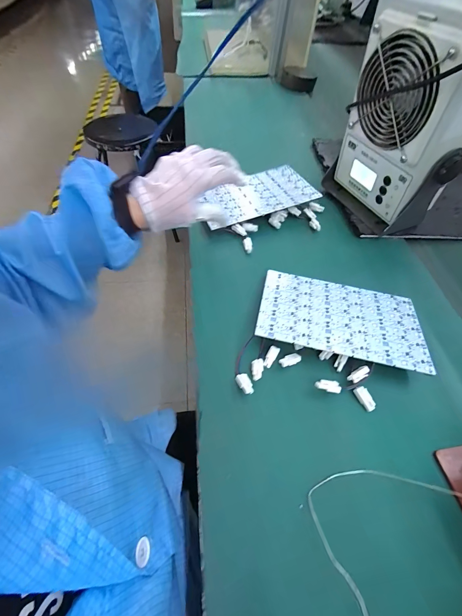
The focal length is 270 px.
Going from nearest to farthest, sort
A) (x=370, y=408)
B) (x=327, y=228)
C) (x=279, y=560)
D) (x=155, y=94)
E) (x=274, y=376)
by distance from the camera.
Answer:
(x=279, y=560) < (x=370, y=408) < (x=274, y=376) < (x=327, y=228) < (x=155, y=94)

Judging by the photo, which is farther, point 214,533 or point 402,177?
point 402,177

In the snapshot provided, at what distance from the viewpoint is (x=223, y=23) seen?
1.581 m

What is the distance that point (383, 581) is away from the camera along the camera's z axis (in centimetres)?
22.1

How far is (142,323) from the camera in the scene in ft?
3.948

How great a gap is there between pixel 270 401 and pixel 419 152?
367 mm

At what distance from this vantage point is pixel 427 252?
1.540 feet

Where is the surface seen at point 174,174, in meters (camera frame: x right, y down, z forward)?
(-0.065, -0.153, 0.315)

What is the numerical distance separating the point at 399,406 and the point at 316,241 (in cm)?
27.6

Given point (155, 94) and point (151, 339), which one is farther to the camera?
point (155, 94)

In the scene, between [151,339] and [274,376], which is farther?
[151,339]

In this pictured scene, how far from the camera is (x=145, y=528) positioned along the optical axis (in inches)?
9.10

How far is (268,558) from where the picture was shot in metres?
0.240

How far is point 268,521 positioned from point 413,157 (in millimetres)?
464

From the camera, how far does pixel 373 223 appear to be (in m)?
0.480

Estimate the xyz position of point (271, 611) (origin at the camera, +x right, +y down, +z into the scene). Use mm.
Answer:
(31, 240, 213)

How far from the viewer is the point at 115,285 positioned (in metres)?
1.340

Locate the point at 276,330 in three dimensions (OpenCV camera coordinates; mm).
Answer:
(51, 25, 319)

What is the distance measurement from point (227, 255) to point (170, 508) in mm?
346

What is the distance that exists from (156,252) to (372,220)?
3.845 ft

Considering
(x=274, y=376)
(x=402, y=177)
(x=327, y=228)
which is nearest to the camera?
(x=274, y=376)

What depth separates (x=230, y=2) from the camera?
1.622 meters

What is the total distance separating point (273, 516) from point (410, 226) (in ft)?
1.549
